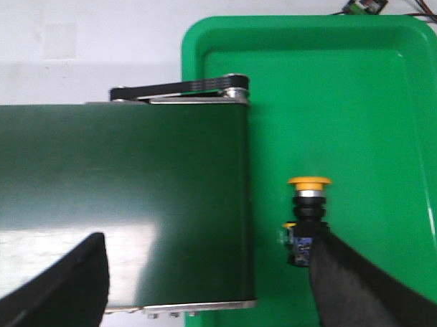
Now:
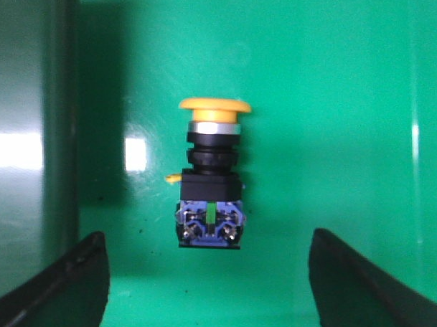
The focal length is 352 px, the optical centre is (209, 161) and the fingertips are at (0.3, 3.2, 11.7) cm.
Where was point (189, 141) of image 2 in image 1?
[294, 203]
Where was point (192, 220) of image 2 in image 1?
[303, 250]
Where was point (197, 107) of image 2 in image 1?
[302, 181]
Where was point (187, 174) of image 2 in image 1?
[298, 221]
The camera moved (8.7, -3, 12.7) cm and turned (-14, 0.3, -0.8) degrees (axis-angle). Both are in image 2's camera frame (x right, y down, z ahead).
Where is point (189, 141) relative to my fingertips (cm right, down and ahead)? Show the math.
In image 1: (294, 203)
Lens distortion: small
Without the rotation = (294, 203) rotated by (14, -0.3, 0.8) degrees = (292, 118)
Disparity in x = 292 - 189 = 103 px
Pixels from centre = 292 - 209 = 83 px
Depth = (focal length * move right - pixels from centre * move ahead) / disparity = (352 * 8.7 - 83 * 12.7) / 103 = (3062.4 - 1054.1) / 103 = 2008.3 / 103 = 19.5 cm
Right of the camera = (x - centre x) * depth / focal length = (189 - 209) * 19.5 / 352 = -1.1 cm
Down from the camera = (y - centre y) * depth / focal length = (141 - 161) * 19.5 / 352 = -1.1 cm
From the fingertips = (right, down, depth) - fingertips = (-1.1, -1.1, 19.5) - (0.3, 3.2, 11.7) = (-1.4, -4.3, 7.8) cm
Between the fingers? no
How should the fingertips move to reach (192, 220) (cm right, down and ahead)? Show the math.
In image 1: (303, 250)
Lens distortion: small
Without the rotation = (303, 250) rotated by (14, -0.3, 0.8) degrees = (298, 163)
Disparity in x = 298 - 192 = 106 px
Pixels from centre = 298 - 209 = 89 px
Depth = (focal length * move right - pixels from centre * move ahead) / disparity = (352 * 8.7 - 89 * 12.7) / 106 = (3062.4 - 1130.3) / 106 = 1932.1 / 106 = 18.2 cm
Right of the camera = (x - centre x) * depth / focal length = (192 - 209) * 18.2 / 352 = -0.9 cm
Down from the camera = (y - centre y) * depth / focal length = (220 - 161) * 18.2 / 352 = 3.1 cm
From the fingertips = (right, down, depth) - fingertips = (-0.9, 3.1, 18.2) - (0.3, 3.2, 11.7) = (-1.2, -0.1, 6.5) cm
Between the fingers? no
